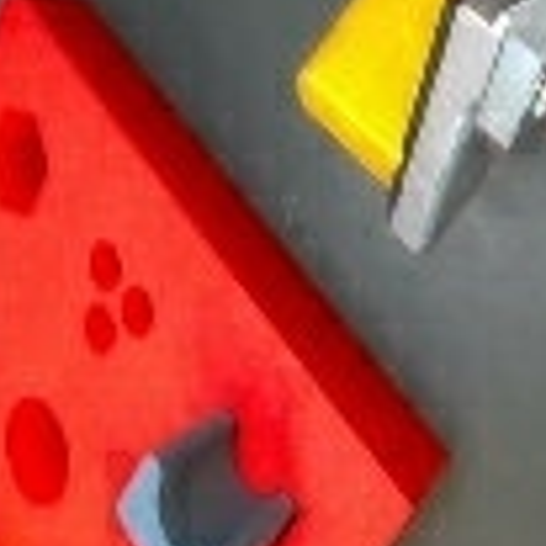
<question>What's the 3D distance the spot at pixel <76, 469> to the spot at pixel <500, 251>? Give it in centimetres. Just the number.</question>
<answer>18.3</answer>
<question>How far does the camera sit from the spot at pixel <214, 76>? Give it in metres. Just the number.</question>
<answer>0.360</answer>
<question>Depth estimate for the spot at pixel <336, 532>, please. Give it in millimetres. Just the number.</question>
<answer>302</answer>
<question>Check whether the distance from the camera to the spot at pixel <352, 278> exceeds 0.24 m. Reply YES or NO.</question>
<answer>YES.</answer>
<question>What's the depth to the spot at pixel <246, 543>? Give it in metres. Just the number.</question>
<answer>0.280</answer>
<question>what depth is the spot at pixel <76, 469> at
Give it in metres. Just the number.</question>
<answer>0.351</answer>
